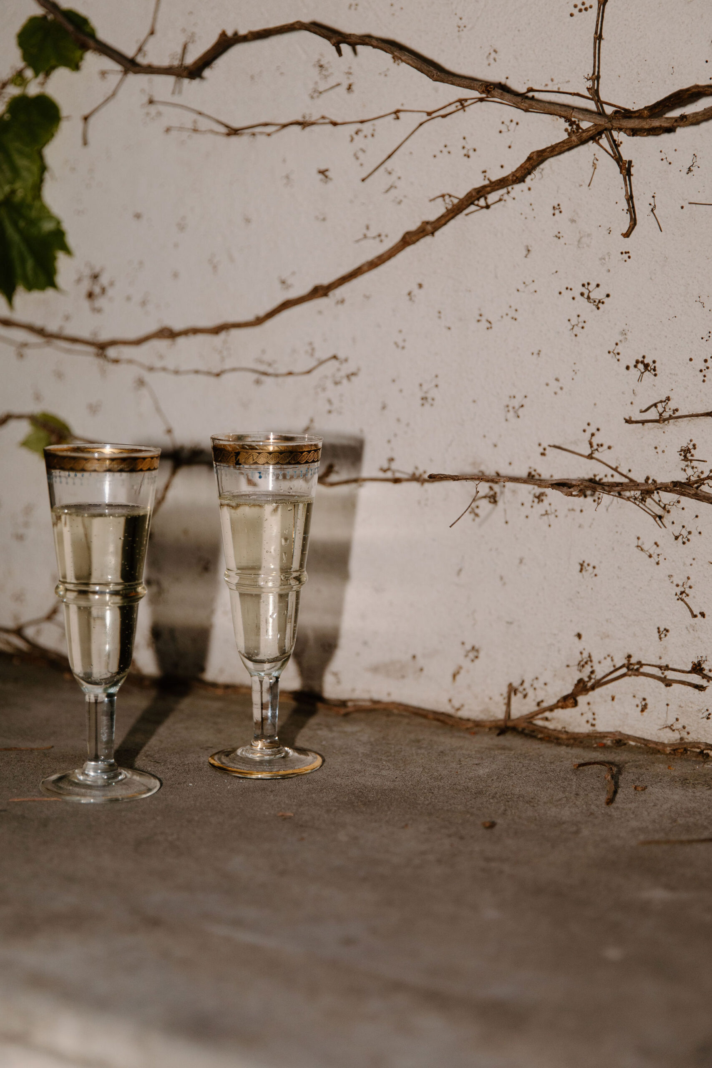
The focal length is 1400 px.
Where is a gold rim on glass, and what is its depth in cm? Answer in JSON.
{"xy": [100, 457], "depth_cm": 69.3}
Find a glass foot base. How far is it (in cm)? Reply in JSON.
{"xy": [100, 790], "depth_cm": 70.7}
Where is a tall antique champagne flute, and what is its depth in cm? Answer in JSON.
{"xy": [101, 595], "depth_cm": 69.9}
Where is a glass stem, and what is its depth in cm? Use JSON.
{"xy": [100, 735], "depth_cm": 71.9}
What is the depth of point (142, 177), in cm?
91.6
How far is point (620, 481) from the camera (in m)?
0.80
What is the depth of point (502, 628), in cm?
83.2
